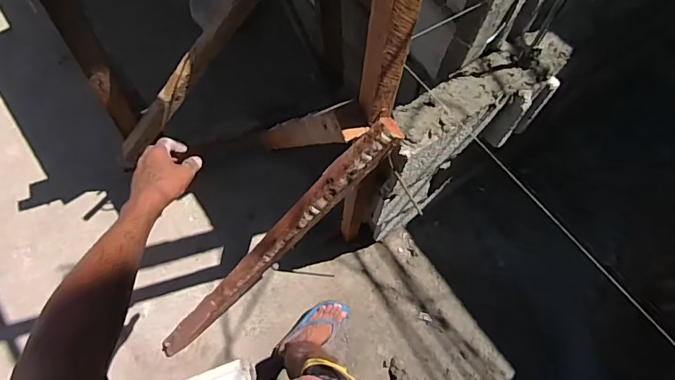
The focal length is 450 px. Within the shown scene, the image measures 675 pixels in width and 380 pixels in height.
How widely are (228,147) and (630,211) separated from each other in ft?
4.21

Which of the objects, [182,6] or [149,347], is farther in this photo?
[182,6]

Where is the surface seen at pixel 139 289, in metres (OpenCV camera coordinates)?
(-0.606, 0.305, 1.382)

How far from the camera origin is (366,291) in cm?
141.6

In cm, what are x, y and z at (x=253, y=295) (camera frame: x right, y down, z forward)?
(-26.1, 32.5, 139.6)

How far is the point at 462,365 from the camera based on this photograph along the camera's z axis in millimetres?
1343

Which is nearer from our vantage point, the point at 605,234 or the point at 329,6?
the point at 329,6

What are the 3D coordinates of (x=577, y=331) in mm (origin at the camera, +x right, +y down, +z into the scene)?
(694, 409, 1306)

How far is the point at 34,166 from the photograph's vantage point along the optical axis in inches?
60.15

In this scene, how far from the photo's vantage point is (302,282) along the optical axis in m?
1.43

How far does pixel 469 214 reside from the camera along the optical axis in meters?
1.46

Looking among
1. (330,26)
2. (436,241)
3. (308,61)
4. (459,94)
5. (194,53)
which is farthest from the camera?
(436,241)

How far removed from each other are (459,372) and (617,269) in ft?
1.90

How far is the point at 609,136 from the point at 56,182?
1.88 meters

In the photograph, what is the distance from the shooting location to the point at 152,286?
4.586 feet

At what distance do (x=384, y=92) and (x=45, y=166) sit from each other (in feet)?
4.46

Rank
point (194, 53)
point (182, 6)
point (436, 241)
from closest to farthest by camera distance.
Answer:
point (194, 53) < point (436, 241) < point (182, 6)

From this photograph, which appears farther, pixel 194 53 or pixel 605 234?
pixel 605 234

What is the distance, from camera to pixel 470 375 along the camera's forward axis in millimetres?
1328

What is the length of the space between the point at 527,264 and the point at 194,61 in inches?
44.82

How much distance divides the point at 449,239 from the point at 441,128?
651 millimetres

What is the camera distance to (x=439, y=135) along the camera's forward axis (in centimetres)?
89.3

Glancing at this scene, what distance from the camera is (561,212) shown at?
159.2 cm
